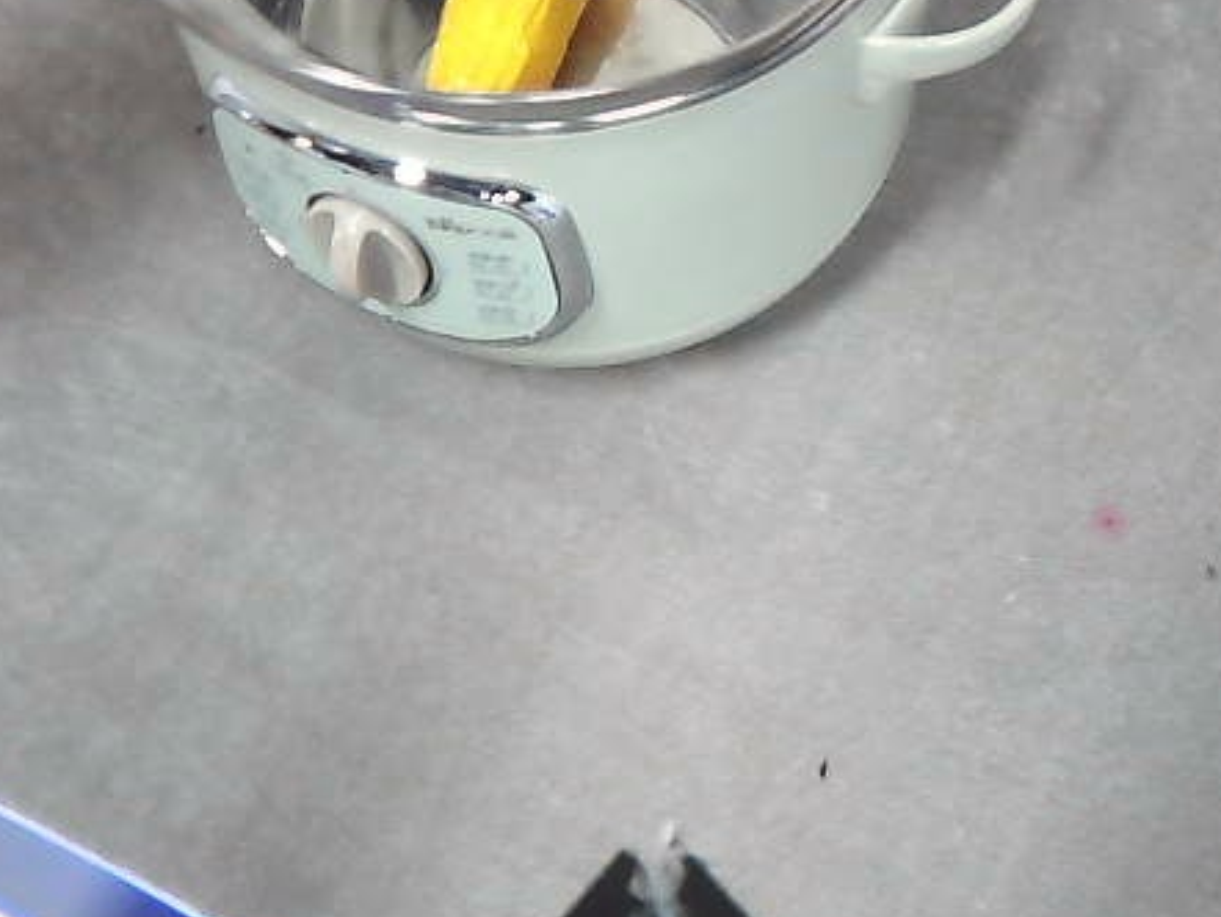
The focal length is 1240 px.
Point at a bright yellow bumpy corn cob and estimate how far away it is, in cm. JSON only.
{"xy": [506, 34], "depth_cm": 40.2}
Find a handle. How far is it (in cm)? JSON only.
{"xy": [899, 56], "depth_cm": 35.0}
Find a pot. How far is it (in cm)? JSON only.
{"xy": [622, 216], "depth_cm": 35.6}
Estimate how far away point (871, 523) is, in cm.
43.4
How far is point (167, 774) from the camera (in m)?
0.411
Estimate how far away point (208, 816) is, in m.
0.406
